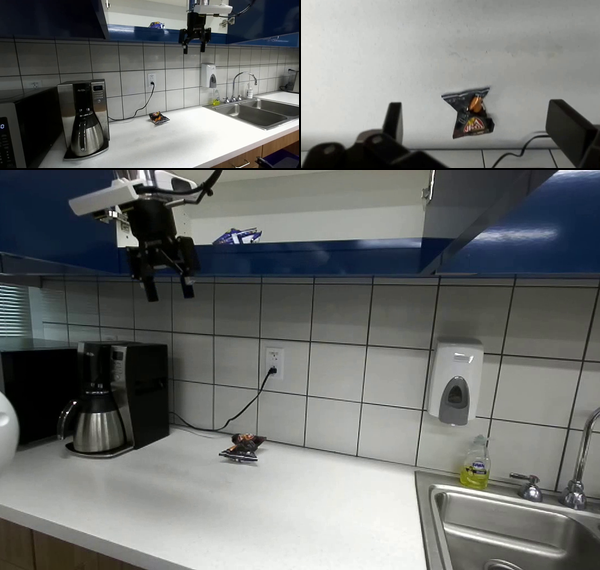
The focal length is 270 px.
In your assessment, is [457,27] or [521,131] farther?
[521,131]

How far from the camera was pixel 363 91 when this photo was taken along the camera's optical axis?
0.74 meters

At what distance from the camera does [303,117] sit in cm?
79.5

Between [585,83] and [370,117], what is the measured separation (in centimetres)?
59.2

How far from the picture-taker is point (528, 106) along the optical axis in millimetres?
764

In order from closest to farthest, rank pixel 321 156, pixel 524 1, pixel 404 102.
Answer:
pixel 321 156, pixel 524 1, pixel 404 102

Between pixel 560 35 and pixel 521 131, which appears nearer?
pixel 560 35

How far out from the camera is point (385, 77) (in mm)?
715

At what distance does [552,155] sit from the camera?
82.4cm

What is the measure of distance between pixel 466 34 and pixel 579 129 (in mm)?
539

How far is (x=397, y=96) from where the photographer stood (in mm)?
749

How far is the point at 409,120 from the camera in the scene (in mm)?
796

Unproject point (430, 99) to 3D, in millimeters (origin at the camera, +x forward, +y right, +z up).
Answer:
(754, -58, -44)

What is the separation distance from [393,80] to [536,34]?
14.69 inches

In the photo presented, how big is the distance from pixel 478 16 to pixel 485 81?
17.9 centimetres

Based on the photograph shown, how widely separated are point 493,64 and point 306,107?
1.832 feet

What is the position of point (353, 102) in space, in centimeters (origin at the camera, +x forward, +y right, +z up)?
(76.2, -28.3, -5.3)

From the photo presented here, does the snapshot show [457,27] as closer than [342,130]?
Yes

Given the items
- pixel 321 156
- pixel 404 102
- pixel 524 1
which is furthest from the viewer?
pixel 404 102

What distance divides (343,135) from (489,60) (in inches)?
20.17

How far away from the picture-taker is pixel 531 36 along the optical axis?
2.156ft

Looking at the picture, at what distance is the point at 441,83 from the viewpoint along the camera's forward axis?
2.383 ft

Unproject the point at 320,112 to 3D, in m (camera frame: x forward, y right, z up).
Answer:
(0.783, -0.394, -0.087)
